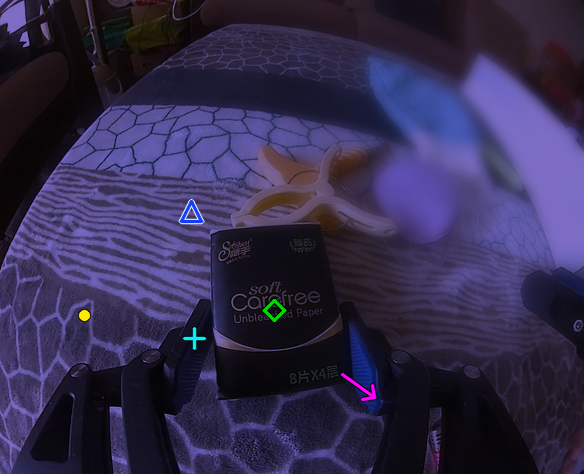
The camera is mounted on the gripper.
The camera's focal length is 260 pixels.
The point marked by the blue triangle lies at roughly 14.5 centimeters from the camera.
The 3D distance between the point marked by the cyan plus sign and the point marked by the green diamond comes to 3.2 centimeters.
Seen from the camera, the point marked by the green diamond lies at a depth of 9.6 centimeters.
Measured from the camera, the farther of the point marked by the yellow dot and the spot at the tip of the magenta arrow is the point marked by the yellow dot.
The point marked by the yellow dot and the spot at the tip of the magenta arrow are 14.1 centimeters apart.
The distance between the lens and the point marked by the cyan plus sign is 8.3 centimeters.
